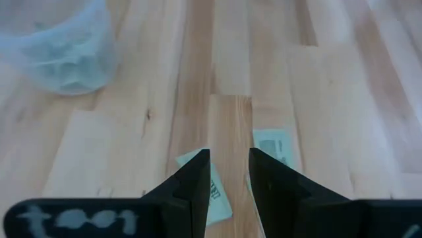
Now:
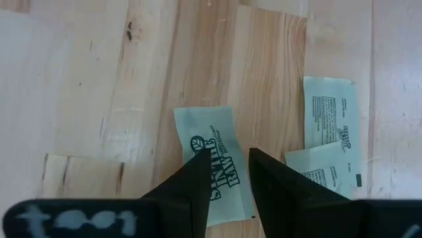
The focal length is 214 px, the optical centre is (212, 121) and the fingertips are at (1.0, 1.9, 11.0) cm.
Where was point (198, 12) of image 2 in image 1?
[187, 100]
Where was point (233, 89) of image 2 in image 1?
[209, 142]
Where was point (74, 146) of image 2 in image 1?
[114, 184]
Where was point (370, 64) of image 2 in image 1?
[294, 119]
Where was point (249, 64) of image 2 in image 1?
[218, 127]
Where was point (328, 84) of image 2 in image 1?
[268, 133]
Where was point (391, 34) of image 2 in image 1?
[304, 101]
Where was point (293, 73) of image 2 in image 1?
[246, 129]
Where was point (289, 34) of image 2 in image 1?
[241, 107]
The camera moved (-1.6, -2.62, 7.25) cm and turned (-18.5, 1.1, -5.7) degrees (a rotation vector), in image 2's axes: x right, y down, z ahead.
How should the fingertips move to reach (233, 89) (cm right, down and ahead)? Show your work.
In image 1: (209, 142)
Lens distortion: small
Corrected for the turn = (209, 142) rotated by (18.5, -1.1, 5.7) degrees = (206, 71)
Shift in x = 206 - 233 = -27 px
Pixels from centre = 206 - 212 = -6 px
Depth = (focal length * move right - pixels from centre * move ahead) / shift = (214 * (-1.6) - (-6) * 7.25) / (-27) = (-342.4 - (-43.5)) / (-27) = -298.9 / (-27) = 11.1 cm
Right of the camera = (x - centre x) * depth / focal length = (233 - 212) * 11.1 / 214 = 1.1 cm
Down from the camera = (y - centre y) * depth / focal length = (89 - 121) * 11.1 / 214 = -1.7 cm
Offset = (right, down, depth) - fingertips = (1.1, -1.7, 11.1) - (1.0, 1.9, 11.0) = (0.1, -3.6, 0.1) cm
Would the fingertips close on that exact spot? no
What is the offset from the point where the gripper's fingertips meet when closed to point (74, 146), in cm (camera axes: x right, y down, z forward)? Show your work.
In image 1: (114, 184)
Lens distortion: small
Corrected for the turn = (114, 184) rotated by (18.5, -1.1, 5.7) degrees = (110, 104)
Shift in y = 104 - 146 = -42 px
Pixels from centre = 104 - 121 = -17 px
Depth = (focal length * move down - pixels from centre * move ahead) / shift = (214 * (-2.62) - (-17) * 7.25) / (-42) = (-560.68 - (-123.25)) / (-42) = -437.43 / (-42) = 10.4 cm
Right of the camera = (x - centre x) * depth / focal length = (74 - 212) * 10.4 / 214 = -6.7 cm
Down from the camera = (y - centre y) * depth / focal length = (146 - 121) * 10.4 / 214 = 1.2 cm
Offset = (right, down, depth) - fingertips = (-6.7, 1.2, 10.4) - (1.0, 1.9, 11.0) = (-7.7, -0.7, -0.6) cm
Would the fingertips close on that exact spot? no
